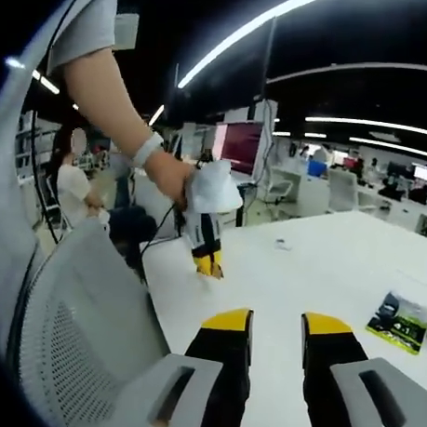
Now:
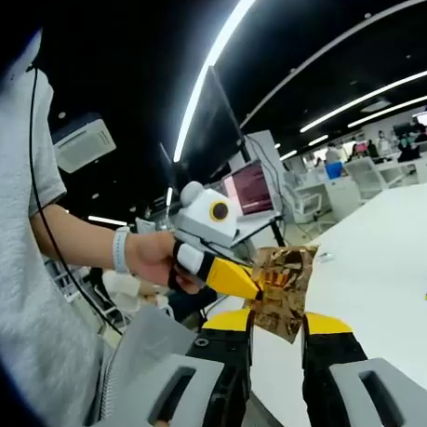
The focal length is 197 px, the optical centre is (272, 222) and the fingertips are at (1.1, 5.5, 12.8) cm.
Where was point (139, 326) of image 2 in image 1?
[76, 239]
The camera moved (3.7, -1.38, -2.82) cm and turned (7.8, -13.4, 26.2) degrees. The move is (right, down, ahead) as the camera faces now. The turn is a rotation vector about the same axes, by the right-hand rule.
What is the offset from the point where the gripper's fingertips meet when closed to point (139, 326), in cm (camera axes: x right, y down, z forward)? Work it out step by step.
Same point in image 1: (76, 239)
Lens distortion: too large to triangulate
Depth: about 21.8 cm
Right of the camera: about -20.4 cm
Down from the camera: about 15.9 cm
From the fingertips = (right, down, depth) - fingertips = (-20.4, 15.9, 21.8) - (1.1, 5.5, 12.8) = (-21.5, 10.4, 9.0) cm
Between the fingers? no
